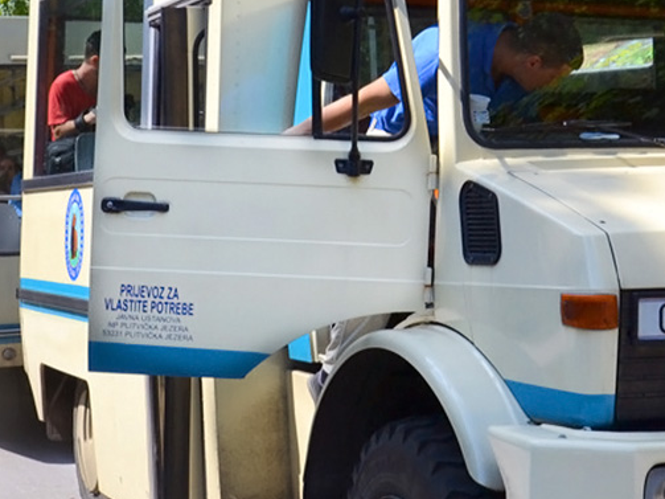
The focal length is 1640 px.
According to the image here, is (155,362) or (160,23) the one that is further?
(160,23)

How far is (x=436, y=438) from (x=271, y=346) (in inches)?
25.5

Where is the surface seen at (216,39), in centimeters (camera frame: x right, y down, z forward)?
(-39, -71, 566)

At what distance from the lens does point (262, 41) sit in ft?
18.4

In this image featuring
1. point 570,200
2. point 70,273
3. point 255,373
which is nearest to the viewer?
point 570,200

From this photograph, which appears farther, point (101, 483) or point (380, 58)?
point (101, 483)

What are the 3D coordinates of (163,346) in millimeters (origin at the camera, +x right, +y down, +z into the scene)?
(-499, 287, 4939)

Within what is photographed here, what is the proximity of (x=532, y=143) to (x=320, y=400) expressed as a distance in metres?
1.05

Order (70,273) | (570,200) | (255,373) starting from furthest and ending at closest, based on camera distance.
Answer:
(70,273) → (255,373) → (570,200)

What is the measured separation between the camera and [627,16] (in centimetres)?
513

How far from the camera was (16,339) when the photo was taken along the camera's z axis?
38.3 feet

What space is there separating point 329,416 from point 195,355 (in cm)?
53

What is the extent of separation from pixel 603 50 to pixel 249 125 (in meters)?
1.28

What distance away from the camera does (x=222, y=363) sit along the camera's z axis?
4.98 metres

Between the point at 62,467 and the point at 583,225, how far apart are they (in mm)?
7078

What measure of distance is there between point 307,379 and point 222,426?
42cm

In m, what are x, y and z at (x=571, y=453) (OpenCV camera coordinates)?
(0.58, 0.50, 3.99)

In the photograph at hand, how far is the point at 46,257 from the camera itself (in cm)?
762

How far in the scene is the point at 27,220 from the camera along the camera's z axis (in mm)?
7973

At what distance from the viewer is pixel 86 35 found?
24.4ft

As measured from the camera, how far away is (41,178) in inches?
306

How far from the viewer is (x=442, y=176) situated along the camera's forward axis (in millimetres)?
4849
